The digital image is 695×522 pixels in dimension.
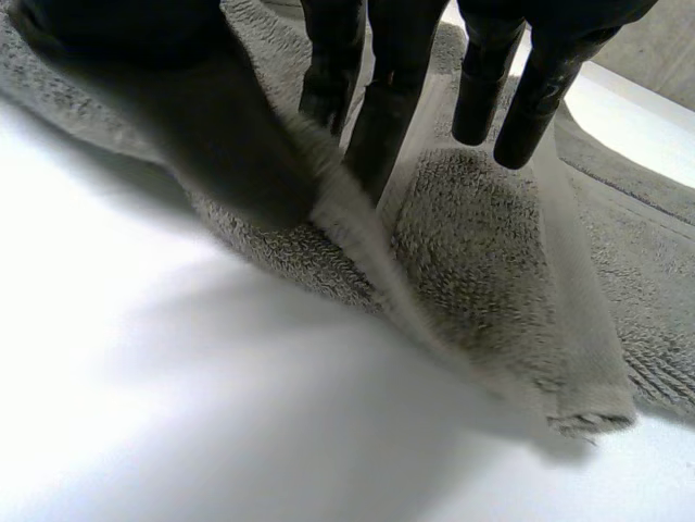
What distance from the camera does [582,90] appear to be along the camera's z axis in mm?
496

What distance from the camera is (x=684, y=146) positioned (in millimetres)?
449

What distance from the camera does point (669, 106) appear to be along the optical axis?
1.819 ft

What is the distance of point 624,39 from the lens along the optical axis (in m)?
0.62

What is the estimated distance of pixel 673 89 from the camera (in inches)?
22.81

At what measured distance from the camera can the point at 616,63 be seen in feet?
2.07

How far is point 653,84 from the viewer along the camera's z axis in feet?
1.96

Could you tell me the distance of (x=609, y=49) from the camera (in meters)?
0.63

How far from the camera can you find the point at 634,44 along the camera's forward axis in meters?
0.61
